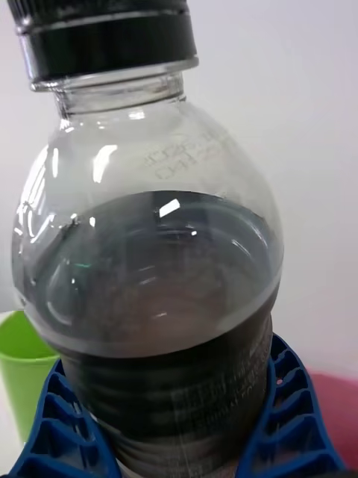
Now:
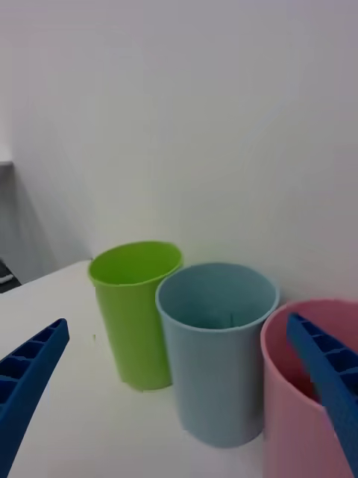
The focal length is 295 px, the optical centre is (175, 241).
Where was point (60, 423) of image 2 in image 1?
out of view
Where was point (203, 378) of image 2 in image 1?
out of view
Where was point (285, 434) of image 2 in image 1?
out of view
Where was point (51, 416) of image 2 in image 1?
out of view
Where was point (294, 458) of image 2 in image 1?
out of view
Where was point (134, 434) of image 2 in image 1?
out of view
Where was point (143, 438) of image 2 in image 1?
out of view
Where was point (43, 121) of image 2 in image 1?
out of view
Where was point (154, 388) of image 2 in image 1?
out of view
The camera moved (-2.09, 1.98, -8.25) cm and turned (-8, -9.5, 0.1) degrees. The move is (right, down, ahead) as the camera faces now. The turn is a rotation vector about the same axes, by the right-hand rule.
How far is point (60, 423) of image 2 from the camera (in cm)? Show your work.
Match in image 1: out of view, so can't triangulate
Depth by eye ≈ 47.2 cm
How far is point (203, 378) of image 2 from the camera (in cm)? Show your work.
Match in image 1: out of view, so can't triangulate
Depth by eye ≈ 36.5 cm
